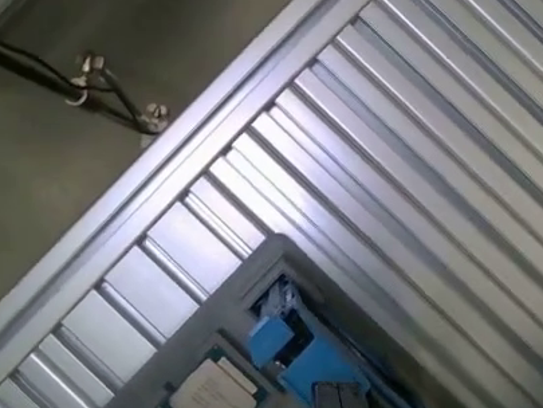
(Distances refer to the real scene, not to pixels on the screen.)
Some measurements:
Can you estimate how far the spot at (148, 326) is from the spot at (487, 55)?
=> About 28.4 centimetres apart.
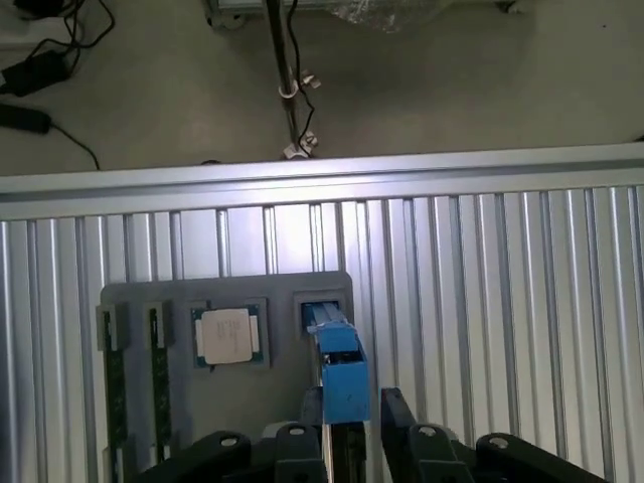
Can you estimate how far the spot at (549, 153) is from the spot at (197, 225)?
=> About 31.1 centimetres apart.
